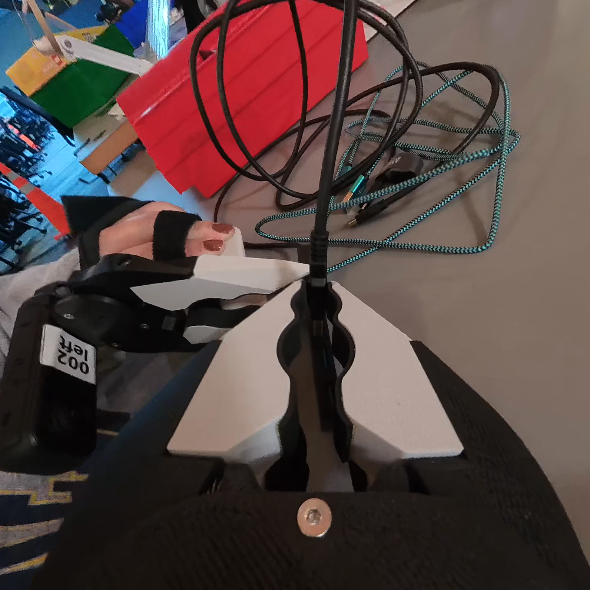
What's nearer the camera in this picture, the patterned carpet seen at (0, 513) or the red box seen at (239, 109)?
The patterned carpet is closer to the camera.
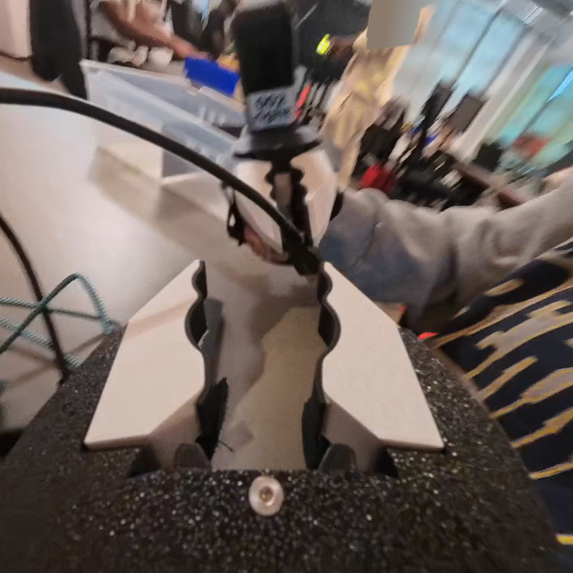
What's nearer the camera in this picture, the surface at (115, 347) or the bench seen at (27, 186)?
The surface at (115, 347) is closer to the camera.
